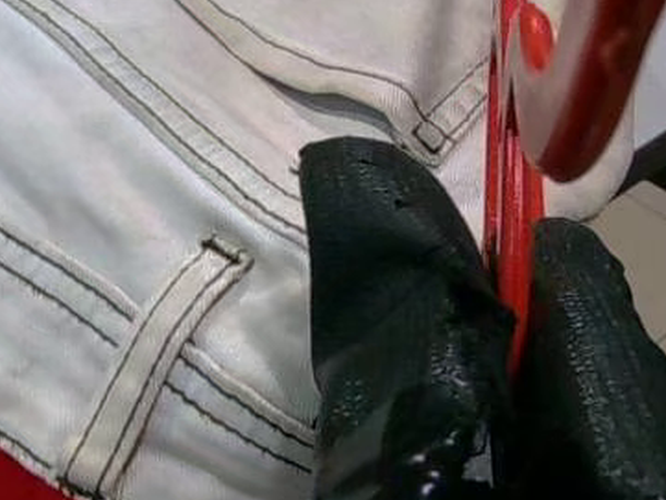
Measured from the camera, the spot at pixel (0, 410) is 16.6 cm away.
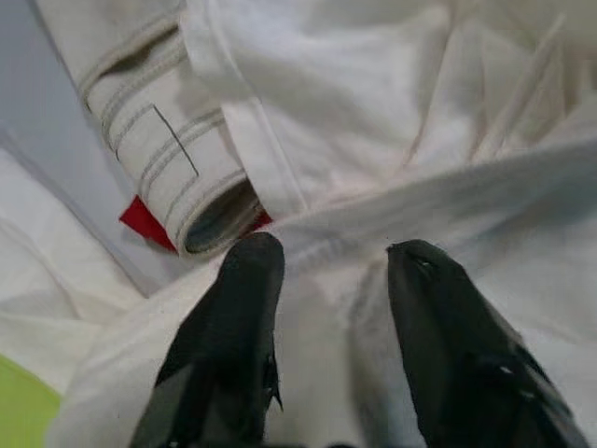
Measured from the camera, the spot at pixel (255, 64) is 12.8 cm away.
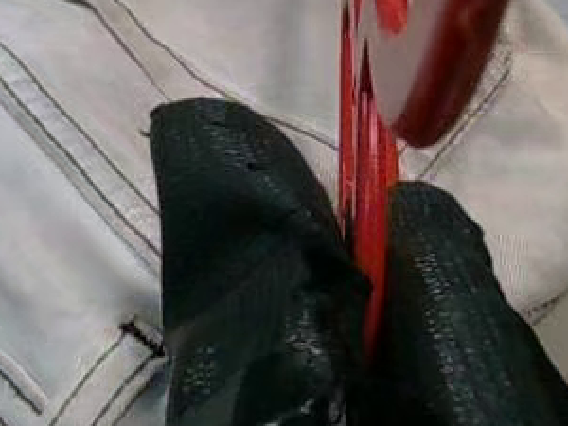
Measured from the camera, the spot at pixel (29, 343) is 13.9 cm away.
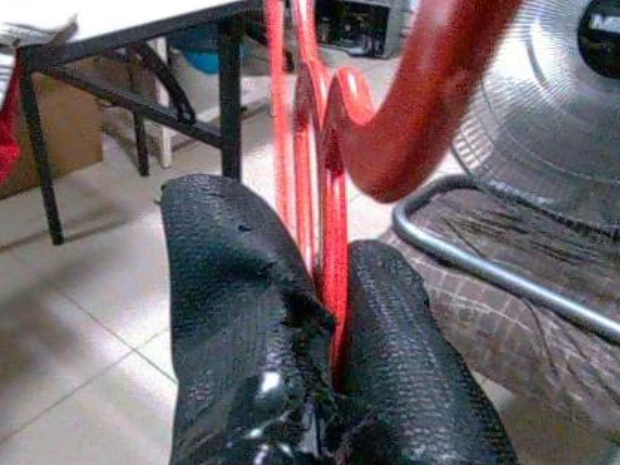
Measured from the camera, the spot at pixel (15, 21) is 48.5 cm away.
